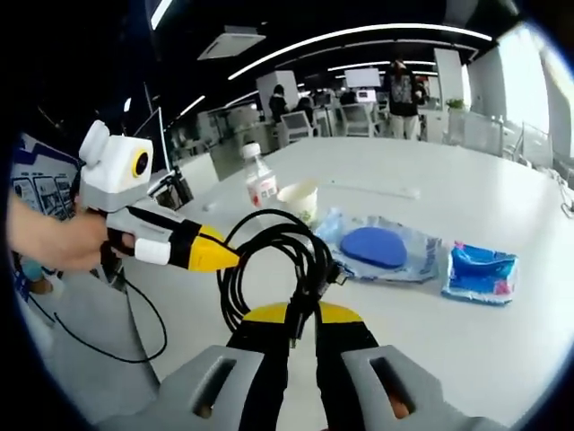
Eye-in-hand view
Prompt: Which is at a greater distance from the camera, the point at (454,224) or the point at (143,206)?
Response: The point at (454,224) is the more distant one.

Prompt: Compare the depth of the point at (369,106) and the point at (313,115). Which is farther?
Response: The point at (313,115) is the farther one.

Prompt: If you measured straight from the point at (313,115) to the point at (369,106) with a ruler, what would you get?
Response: Best guess: 1.35 m.

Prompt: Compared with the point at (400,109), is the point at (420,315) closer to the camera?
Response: yes

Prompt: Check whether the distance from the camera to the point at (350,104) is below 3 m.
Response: yes

